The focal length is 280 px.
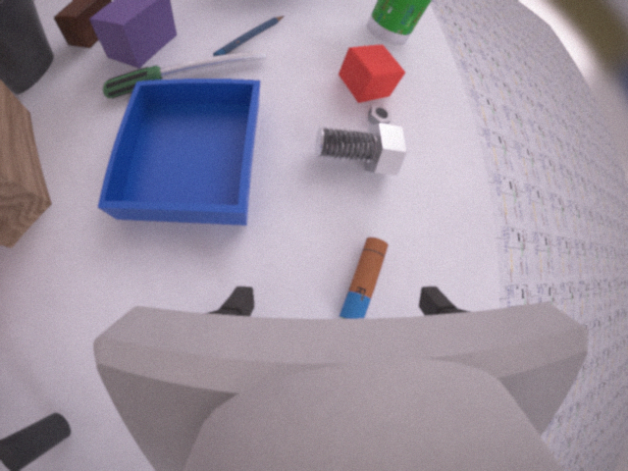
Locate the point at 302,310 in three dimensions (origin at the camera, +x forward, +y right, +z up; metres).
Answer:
(0.156, -0.006, -0.043)

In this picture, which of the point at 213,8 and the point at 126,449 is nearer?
the point at 126,449

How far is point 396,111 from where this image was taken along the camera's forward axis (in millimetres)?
203

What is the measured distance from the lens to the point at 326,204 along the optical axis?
173 millimetres

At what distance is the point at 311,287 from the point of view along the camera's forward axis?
159mm

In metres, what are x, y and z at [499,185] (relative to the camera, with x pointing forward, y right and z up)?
(1.209, 0.966, 0.257)

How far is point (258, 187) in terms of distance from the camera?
0.166 metres

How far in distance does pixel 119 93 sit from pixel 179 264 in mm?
142

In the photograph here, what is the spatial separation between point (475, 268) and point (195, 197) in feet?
0.658

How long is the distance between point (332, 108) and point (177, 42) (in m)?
0.152

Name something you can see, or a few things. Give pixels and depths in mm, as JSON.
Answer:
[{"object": "pencil", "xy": [247, 36], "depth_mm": 187}, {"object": "bolt", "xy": [365, 146], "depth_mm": 162}, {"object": "block", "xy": [370, 73], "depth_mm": 166}, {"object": "nut", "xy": [380, 112], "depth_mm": 195}, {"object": "screwdriver", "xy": [156, 73], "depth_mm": 156}, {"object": "tray", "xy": [183, 152], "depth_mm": 159}]

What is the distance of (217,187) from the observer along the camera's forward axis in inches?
6.23

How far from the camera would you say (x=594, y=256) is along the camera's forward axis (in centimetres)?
134.9

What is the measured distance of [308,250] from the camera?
164 millimetres

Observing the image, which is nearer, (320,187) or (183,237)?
(183,237)

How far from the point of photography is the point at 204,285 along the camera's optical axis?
0.148m

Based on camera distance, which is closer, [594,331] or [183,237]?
[183,237]

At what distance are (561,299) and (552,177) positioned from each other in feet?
2.690
